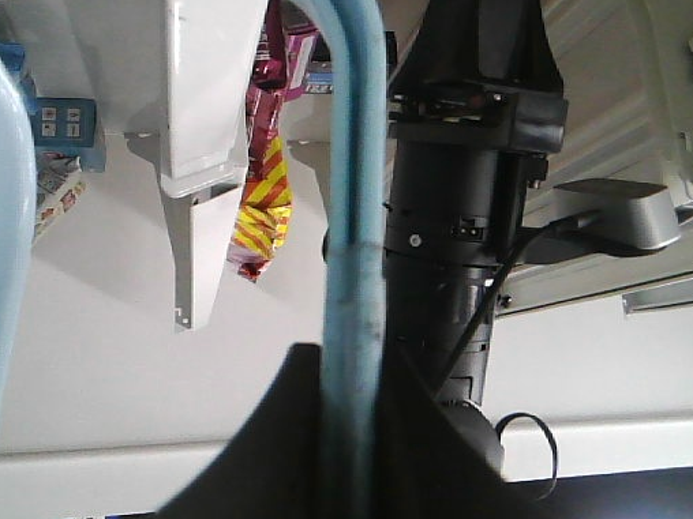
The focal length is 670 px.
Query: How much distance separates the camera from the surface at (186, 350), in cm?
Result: about 124.1 cm
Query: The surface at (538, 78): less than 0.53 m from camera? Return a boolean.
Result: true
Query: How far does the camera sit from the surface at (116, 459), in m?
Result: about 1.213 m
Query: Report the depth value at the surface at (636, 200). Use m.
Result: about 0.313 m
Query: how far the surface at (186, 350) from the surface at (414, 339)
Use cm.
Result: about 98.4 cm
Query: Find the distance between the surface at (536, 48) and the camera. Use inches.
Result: about 12.0 in
